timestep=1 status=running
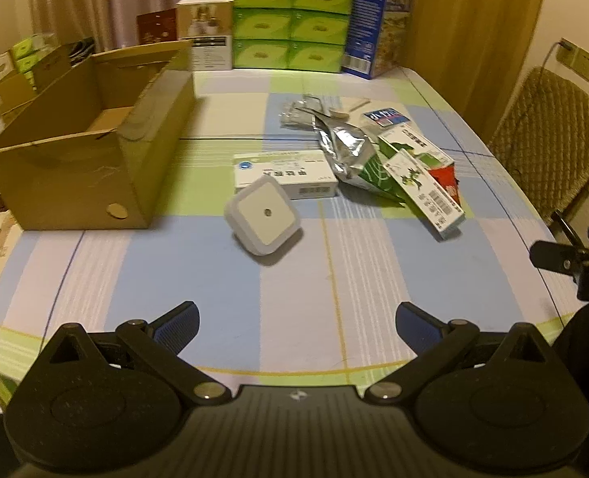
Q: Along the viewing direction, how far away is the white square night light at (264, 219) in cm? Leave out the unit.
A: 28.0
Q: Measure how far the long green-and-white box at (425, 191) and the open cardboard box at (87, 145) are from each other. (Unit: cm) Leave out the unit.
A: 36.7
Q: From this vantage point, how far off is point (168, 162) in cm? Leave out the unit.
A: 37.4
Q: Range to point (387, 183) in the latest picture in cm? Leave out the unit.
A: 36.2
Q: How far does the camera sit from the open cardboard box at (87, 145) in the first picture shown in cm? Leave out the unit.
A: 21.2
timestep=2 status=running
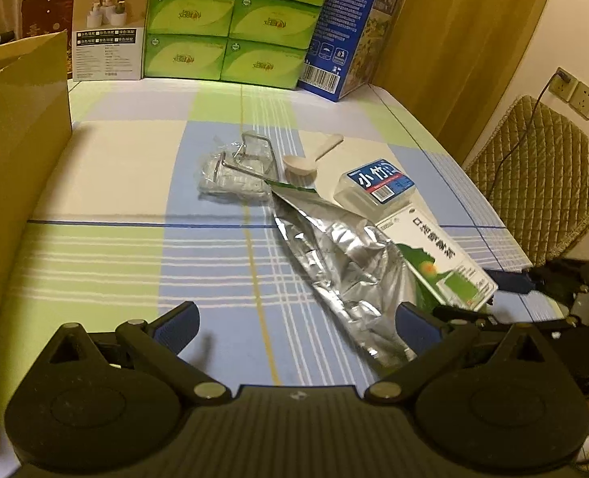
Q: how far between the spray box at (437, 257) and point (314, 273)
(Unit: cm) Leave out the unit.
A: 10.1
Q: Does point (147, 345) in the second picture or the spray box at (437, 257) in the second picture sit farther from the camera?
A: spray box at (437, 257) in the second picture
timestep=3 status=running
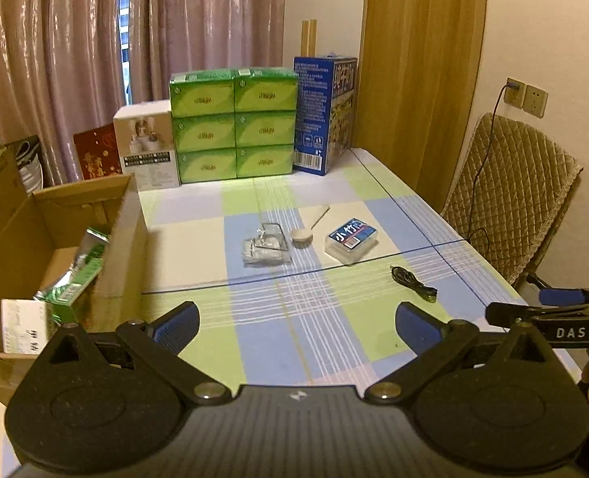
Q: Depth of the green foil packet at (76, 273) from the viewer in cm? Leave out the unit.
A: 33.9
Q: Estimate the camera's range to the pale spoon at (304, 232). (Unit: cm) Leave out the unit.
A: 51.0
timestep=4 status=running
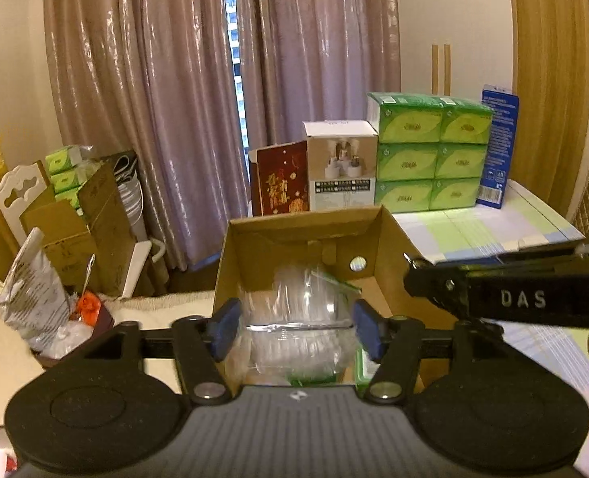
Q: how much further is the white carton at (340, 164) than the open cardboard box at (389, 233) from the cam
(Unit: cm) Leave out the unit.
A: 16.3
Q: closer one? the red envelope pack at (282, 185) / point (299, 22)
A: red envelope pack at (282, 185)
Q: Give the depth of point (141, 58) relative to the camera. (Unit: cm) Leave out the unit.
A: 109.3
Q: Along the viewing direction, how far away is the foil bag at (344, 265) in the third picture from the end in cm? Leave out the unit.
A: 19.7
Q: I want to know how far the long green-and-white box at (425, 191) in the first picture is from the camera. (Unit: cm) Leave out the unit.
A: 33.6
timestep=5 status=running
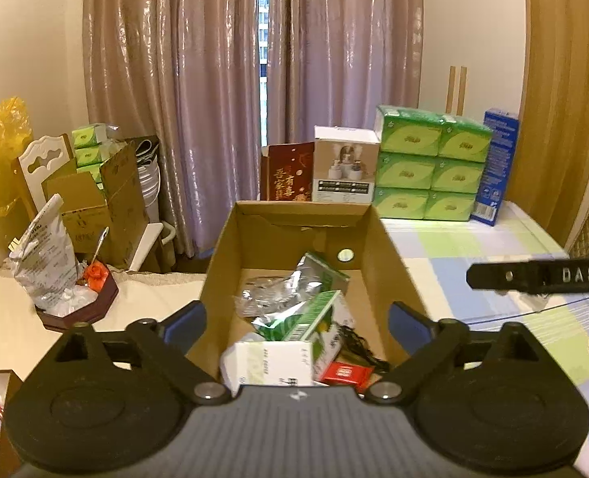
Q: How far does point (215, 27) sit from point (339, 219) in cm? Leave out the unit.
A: 129.9
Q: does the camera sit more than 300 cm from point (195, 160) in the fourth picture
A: nope
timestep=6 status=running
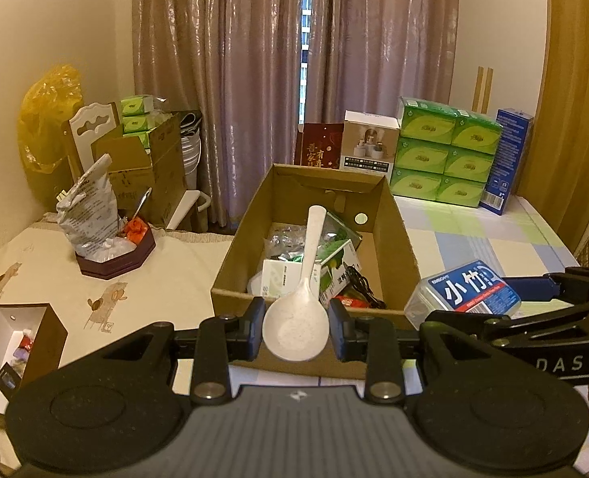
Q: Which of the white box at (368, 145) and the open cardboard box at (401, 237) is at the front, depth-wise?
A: open cardboard box
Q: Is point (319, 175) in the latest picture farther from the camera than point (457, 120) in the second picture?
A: nope
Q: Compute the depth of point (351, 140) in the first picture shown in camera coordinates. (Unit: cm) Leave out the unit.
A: 38.1
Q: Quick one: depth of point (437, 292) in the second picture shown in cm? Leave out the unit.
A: 20.0
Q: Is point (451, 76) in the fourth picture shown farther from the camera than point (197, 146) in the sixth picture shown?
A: nope
